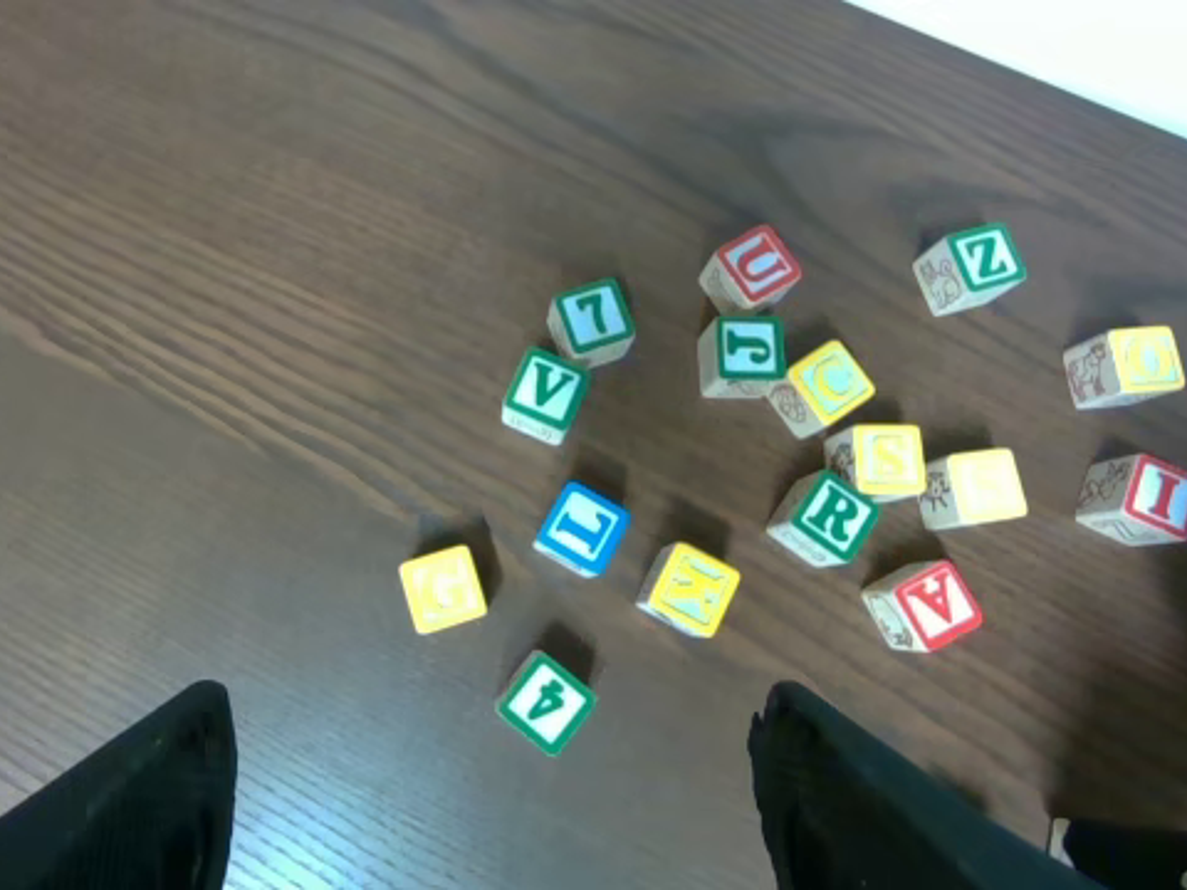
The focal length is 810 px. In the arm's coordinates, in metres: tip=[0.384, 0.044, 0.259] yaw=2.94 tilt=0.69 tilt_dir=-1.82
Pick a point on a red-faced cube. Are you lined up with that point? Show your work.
Red-faced cube: pixel (923, 606)
Going straight down, the gripper lands at: (460, 661)
Gap right in the image ≈ 0.191 m
Gap up in the image ≈ 0.023 m
Image right, in the arm's axes = (cos(yaw), sin(yaw)) = (cos(2.94), sin(2.94)) = (-0.980, 0.200)
Image up, in the arm's axes = (-sin(yaw), cos(yaw)) = (-0.200, -0.980)
Move = gap right × image right + gap up × image up = 0.191 × (-0.980, 0.200) + 0.023 × (-0.200, -0.980) = (-0.192, 0.016) m
New position = tip + move = (0.384, 0.044) + (-0.192, 0.016) = (0.192, 0.060) m
Distance to move = √((-0.192)² + 0.016²) = 0.193 m
Lined up (within 0.02 m)? 0.193 ≥ 0.02, so no
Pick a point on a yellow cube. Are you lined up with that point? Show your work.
Yellow cube: pixel (441, 582)
Going straight down, the gripper lands at: (460, 661)
Gap right in the image ≈ -0.009 m
Gap up in the image ≈ 0.032 m
Image right, in the arm's axes = (cos(yaw), sin(yaw)) = (cos(2.94), sin(2.94)) = (-0.980, 0.200)
Image up, in the arm's axes = (-sin(yaw), cos(yaw)) = (-0.200, -0.980)
Move = gap right × image right + gap up × image up = -0.009 × (-0.980, 0.200) + 0.032 × (-0.200, -0.980) = (0.002, -0.033) m
New position = tip + move = (0.384, 0.044) + (0.002, -0.033) = (0.386, 0.011) m
Distance to move = √(0.002² + (-0.033)²) = 0.033 m
Lined up (within 0.02 m)? 0.033 ≥ 0.02, so no
